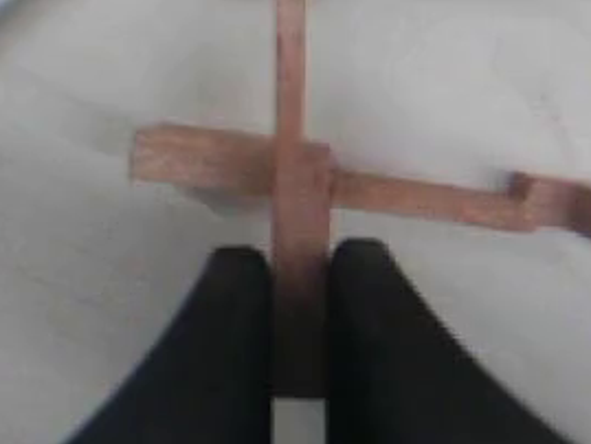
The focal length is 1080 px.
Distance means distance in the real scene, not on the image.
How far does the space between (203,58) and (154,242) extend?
0.028 metres

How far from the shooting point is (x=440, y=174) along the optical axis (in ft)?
0.512

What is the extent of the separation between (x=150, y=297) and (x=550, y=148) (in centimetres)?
6.1

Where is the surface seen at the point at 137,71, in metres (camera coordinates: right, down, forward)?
(-0.023, -0.021, 0.153)

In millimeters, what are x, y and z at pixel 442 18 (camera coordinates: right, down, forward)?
(21, -29, 153)

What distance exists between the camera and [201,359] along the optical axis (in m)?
0.092

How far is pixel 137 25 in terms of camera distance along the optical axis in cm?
15.2

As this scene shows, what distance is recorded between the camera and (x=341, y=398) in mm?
101

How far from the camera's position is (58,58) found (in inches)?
6.01

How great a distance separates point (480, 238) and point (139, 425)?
86mm

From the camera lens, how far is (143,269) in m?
0.158

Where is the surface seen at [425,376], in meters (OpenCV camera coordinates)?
(0.010, 0.012, 0.089)

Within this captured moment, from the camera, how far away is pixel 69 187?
6.14 inches

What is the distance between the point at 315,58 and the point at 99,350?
0.172ft

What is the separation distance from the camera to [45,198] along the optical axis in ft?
0.512

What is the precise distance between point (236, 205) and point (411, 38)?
0.035 meters

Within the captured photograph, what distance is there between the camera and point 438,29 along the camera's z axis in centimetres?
15.3

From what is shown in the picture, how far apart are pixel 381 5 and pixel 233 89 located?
24 millimetres
